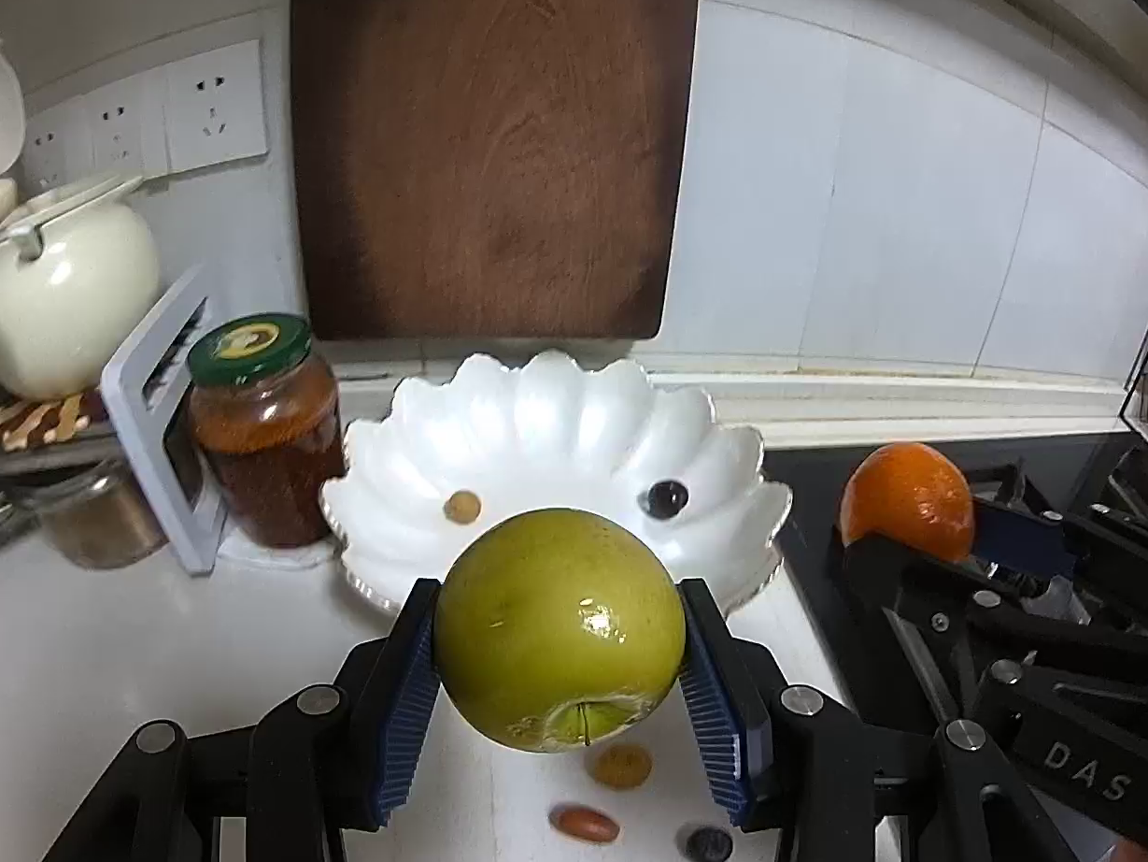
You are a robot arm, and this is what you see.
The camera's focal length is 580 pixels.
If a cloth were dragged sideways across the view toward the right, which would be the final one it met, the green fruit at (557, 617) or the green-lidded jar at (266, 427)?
the green fruit
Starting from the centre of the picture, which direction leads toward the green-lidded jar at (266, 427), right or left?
left
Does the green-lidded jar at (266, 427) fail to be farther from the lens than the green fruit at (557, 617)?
no
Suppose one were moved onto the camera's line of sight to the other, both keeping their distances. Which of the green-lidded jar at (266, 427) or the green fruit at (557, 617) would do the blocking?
the green fruit
